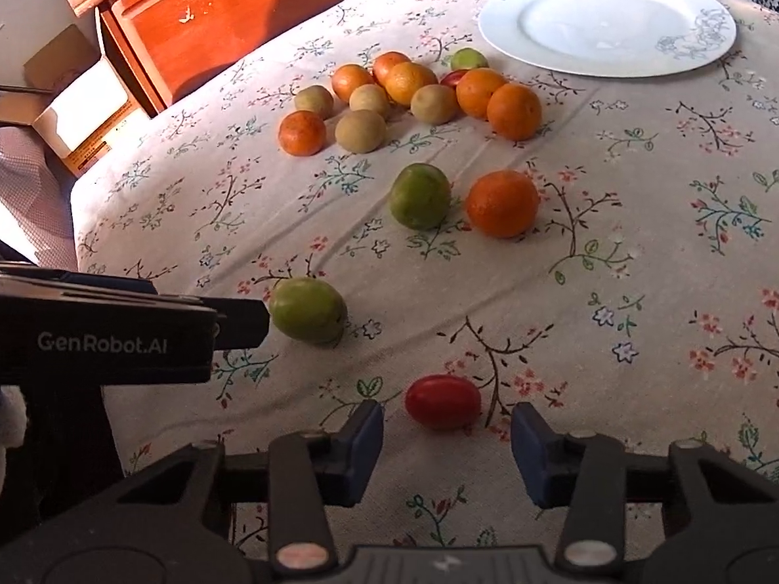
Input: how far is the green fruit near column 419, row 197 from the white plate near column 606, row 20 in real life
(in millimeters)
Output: Approx. 249 mm.
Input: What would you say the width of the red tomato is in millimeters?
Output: Approx. 28 mm.
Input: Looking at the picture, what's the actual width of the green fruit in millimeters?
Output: Approx. 30 mm.
